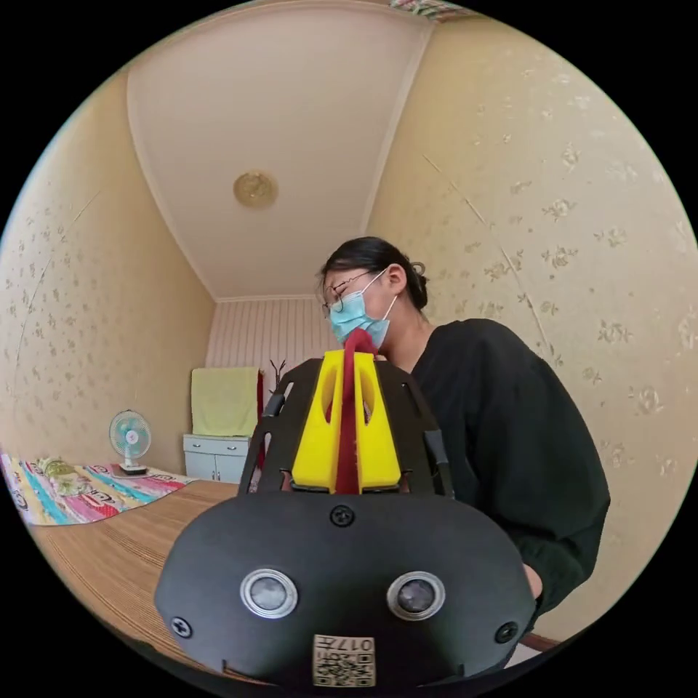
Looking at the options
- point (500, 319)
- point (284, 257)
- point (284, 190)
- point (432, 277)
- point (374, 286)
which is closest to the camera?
point (374, 286)

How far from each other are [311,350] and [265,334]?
927 millimetres

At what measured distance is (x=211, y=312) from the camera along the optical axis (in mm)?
3362

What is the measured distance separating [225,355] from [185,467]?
200.4 cm

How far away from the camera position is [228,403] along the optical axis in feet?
8.985

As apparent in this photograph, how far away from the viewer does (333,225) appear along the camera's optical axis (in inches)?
101.49

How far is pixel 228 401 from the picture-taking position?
2745 mm

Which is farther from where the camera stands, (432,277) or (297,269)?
(297,269)

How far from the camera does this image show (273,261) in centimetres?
302.7

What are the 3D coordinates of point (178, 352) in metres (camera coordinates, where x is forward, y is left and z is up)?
(2.388, 2.559, 0.075)

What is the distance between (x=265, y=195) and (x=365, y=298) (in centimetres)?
262.1

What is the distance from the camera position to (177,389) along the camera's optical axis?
2.326m

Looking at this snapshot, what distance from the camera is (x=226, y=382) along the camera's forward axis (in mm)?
2834

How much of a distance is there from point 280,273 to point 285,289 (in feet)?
1.614

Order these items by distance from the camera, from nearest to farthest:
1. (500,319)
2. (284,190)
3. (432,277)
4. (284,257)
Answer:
(500,319) < (432,277) < (284,190) < (284,257)

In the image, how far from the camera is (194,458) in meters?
2.198

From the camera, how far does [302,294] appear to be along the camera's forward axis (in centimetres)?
399.8

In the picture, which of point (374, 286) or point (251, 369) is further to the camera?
point (251, 369)

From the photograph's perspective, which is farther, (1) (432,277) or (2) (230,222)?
(2) (230,222)

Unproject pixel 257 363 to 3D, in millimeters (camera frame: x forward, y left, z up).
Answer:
(3342, 1630, -113)

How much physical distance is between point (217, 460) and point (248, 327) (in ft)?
7.758

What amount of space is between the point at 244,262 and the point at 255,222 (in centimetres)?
84.1

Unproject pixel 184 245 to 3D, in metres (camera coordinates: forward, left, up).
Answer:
(2.176, 2.513, 1.678)
